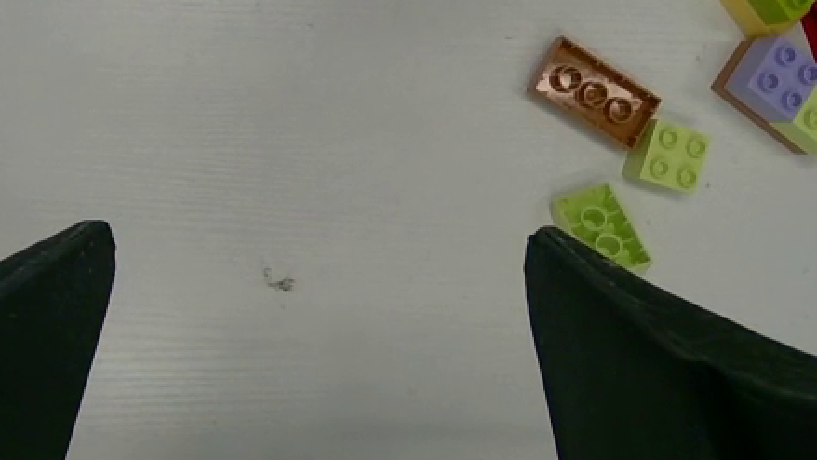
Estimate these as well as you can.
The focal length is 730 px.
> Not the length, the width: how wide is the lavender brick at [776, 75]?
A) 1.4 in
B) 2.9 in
A
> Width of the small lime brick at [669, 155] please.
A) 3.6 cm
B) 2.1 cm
A
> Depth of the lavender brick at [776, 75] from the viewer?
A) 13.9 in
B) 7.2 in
A
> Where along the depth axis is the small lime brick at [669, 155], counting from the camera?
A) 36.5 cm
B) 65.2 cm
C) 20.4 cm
A
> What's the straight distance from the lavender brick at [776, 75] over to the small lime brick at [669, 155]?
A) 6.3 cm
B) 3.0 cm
A
